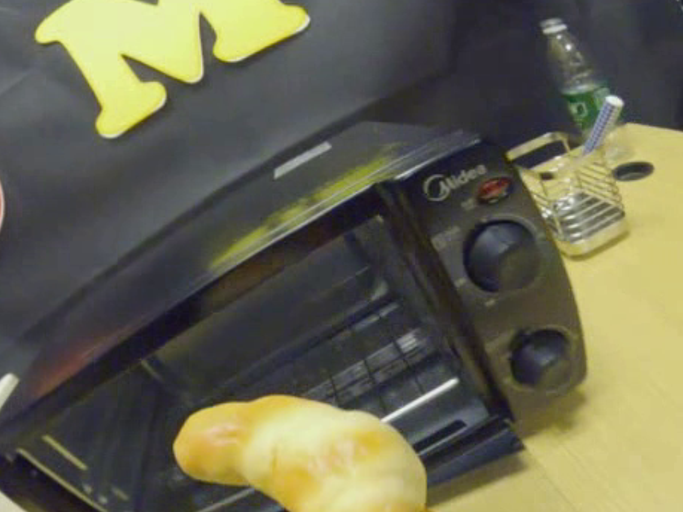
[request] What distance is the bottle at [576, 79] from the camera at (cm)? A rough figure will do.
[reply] 50 centimeters
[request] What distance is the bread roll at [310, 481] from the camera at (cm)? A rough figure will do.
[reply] 13 centimeters
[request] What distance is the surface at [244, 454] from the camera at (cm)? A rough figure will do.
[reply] 14 centimeters
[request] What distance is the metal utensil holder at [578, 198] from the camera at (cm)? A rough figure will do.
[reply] 41 centimeters
